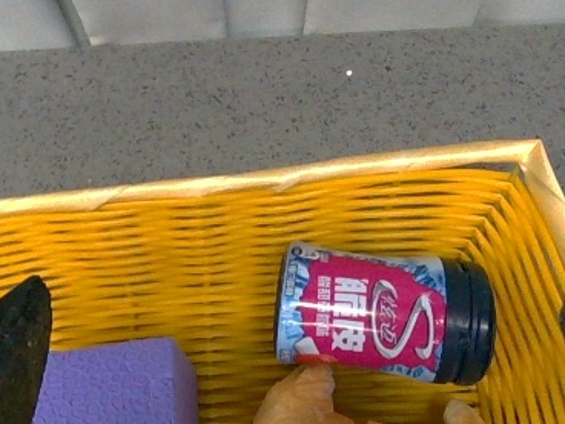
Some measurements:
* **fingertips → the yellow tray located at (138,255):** 16.9cm.
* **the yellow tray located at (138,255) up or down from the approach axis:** Down.
